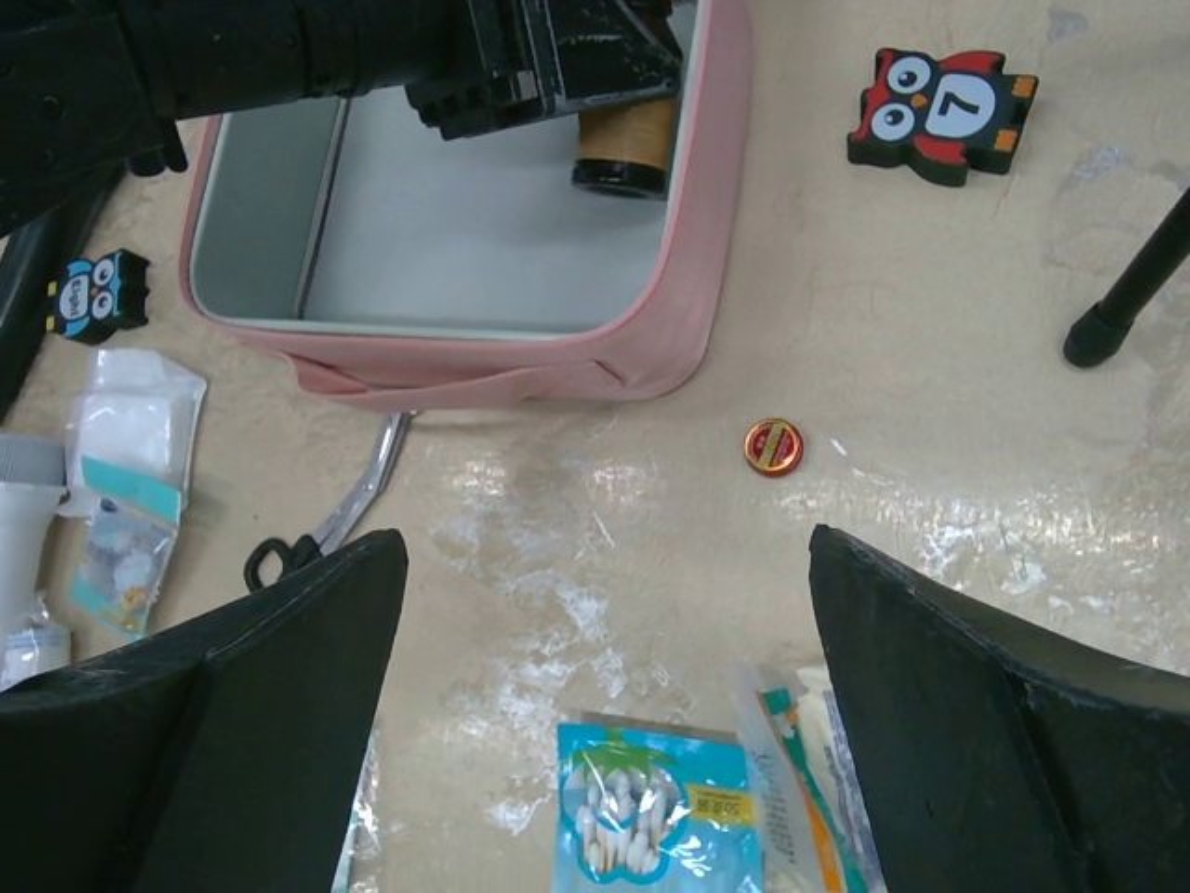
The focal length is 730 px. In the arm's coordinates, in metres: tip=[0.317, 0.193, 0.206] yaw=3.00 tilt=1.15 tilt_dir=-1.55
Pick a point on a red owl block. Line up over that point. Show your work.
Red owl block: at (943, 119)
Spot straight below the gripper: (755, 597)
Error right in the image ~ 0.095 m
Error up in the image ~ 0.198 m
Image right, in the arm's axes = (cos(yaw), sin(yaw)) = (cos(3.00), sin(3.00)) = (-0.990, 0.141)
Image up, in the arm's axes = (-sin(yaw), cos(yaw)) = (-0.141, -0.990)
Move = error right * image right + error up * image up = 0.095 * (-0.990, 0.141) + 0.198 * (-0.141, -0.990) = (-0.122, -0.183) m
Target = tip + move = (0.317, 0.193) + (-0.122, -0.183) = (0.195, 0.010) m
Distance to move = sqrt((-0.122)**2 + (-0.183)**2) = 0.220 m
Lined up to begin with (within 0.02 m)? 0.220 >= 0.02, so no
